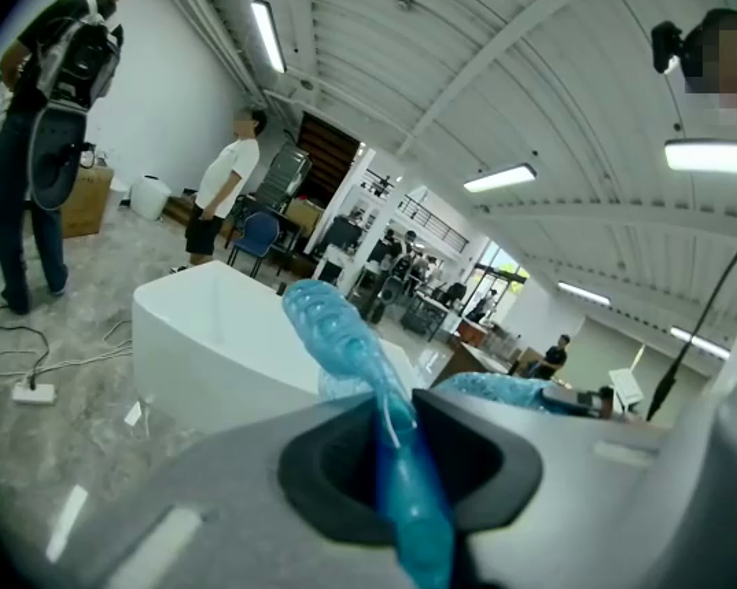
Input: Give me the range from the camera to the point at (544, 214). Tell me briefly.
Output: Looks like 205cm.
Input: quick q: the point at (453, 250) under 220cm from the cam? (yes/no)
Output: No
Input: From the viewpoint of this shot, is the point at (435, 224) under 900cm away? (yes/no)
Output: Yes
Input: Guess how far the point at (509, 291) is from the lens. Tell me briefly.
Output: About 504cm from the camera.
